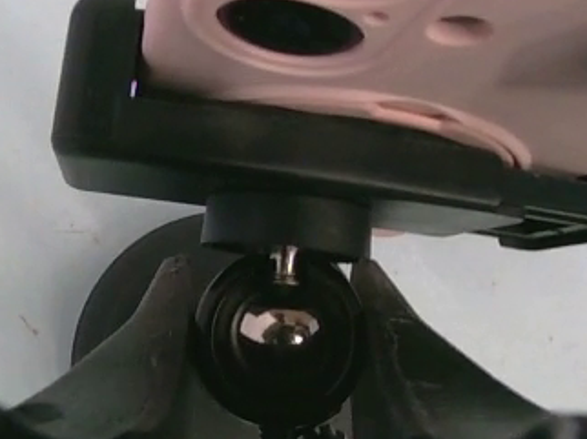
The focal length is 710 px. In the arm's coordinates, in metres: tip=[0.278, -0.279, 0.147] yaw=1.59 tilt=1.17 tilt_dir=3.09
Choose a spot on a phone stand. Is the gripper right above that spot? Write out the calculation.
Phone stand: pixel (307, 161)
Where the gripper would land: (285, 259)
Gap right in the image ~ -0.005 m (measured parallel to the ground, though from here the point appears right of the landing spot)
Gap up in the image ~ 0.004 m
Image right, in the arm's axes = (cos(yaw), sin(yaw)) = (cos(1.59), sin(1.59)) = (-0.019, 1.000)
Image up, in the arm's axes = (-sin(yaw), cos(yaw)) = (-1.000, -0.019)
Move = gap right * image right + gap up * image up = -0.005 * (-0.019, 1.000) + 0.004 * (-1.000, -0.019) = (-0.004, -0.005) m
Target = tip + move = (0.278, -0.279) + (-0.004, -0.005) = (0.274, -0.284) m
Length of the move = sqrt((-0.004)**2 + (-0.005)**2) = 0.006 m
Lined up (within 0.02 m)? 0.006 < 0.02, so yes
